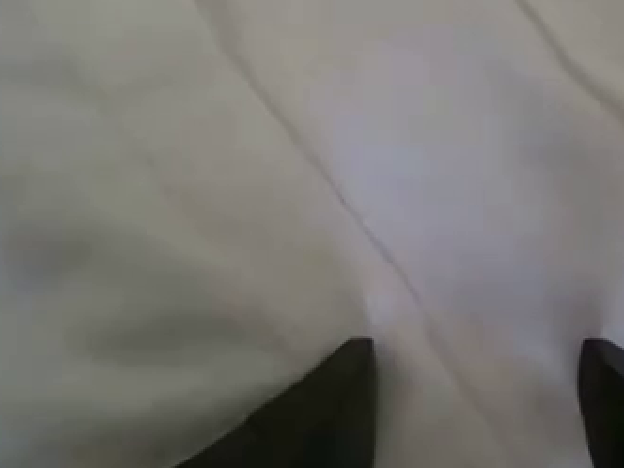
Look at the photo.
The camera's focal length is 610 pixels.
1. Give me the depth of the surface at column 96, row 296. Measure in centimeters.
10.9 centimeters
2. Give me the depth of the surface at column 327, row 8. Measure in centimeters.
11.9 centimeters
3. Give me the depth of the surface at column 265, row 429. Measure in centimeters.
7.1 centimeters
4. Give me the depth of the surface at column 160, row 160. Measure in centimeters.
11.4 centimeters
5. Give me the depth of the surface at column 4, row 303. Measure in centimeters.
11.1 centimeters
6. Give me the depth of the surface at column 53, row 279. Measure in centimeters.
11.1 centimeters
